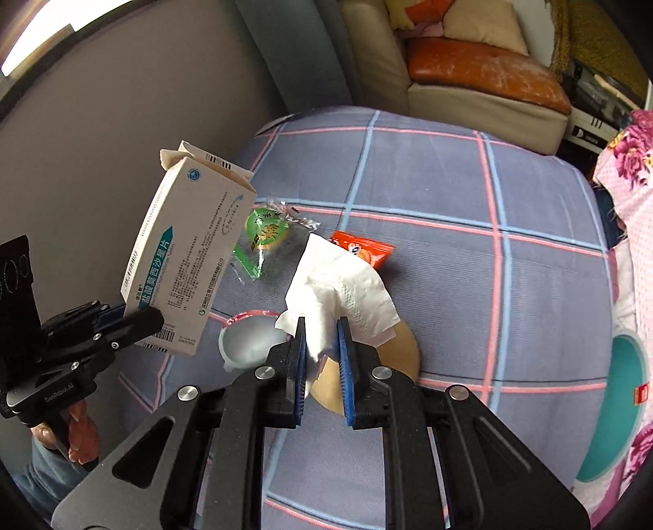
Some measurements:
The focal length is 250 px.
What's the z-distance of point (447, 364) from the camera? Answer in mm. Leave out the unit.
180

Depth-wise, which is further back, point (434, 207) or point (484, 437)?
point (434, 207)

Estimate the distance from the camera to point (217, 374). Answer in mm. Leave out the unit.
231

How much further from the camera does point (141, 403) appear to be than point (271, 400)? Answer in mm. Leave out the unit.
168

Estimate, in the real 3D scene, the distance from point (484, 437) to point (271, 400). Answer in mm. Leave out the unit.
67

Does point (171, 145) sit beyond the 670 millimetres mark from the camera? (Y/N)
N

